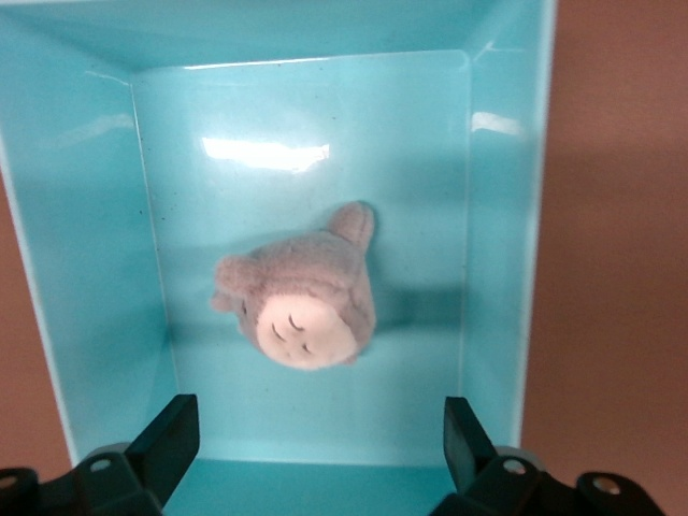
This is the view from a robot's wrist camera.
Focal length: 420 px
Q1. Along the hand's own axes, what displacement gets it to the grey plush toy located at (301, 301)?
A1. 1.3cm to the left, 3.8cm up, 5.2cm forward

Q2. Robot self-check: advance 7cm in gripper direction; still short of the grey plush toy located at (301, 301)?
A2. nope

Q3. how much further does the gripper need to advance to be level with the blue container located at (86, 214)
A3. around 7.8cm

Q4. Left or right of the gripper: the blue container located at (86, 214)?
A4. left

